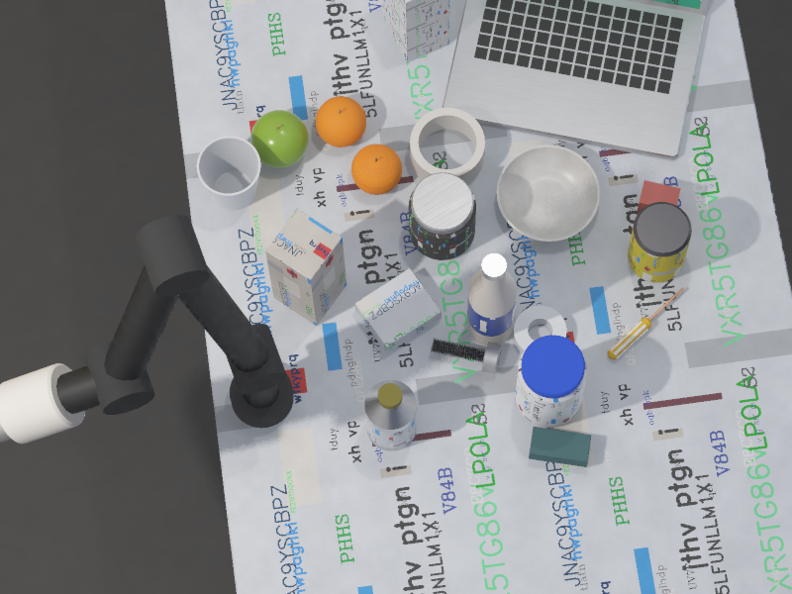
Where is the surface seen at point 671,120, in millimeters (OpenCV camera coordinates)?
(364, -233, 3529)

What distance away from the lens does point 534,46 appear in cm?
356.5

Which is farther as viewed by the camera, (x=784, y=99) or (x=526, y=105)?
(x=784, y=99)

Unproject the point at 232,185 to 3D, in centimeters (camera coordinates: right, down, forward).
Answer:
(-21.6, -14.7, 351.6)

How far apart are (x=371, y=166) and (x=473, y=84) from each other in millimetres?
196

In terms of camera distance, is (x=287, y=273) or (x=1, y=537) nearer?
(x=287, y=273)

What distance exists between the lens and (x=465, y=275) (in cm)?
347.6

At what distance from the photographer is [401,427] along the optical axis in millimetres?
3307

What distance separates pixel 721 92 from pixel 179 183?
3.525 feet

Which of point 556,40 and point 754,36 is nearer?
point 556,40

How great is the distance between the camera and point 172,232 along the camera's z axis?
110.87 inches

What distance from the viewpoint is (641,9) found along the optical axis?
3580 mm

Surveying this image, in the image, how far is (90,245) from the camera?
4256 millimetres

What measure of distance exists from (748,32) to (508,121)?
0.952 metres

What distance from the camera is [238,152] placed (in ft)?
11.410

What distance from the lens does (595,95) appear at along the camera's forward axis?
3.541 metres

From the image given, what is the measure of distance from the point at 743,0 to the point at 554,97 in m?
0.936

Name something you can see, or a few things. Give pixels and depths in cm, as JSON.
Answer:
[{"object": "block", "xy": [559, 446], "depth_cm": 337.3}]
